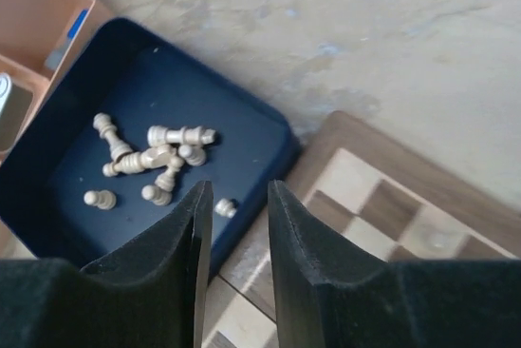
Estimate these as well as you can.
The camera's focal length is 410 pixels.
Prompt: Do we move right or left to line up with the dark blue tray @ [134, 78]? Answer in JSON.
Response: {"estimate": "left"}

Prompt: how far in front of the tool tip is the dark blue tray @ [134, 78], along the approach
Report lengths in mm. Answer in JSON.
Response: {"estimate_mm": 200}

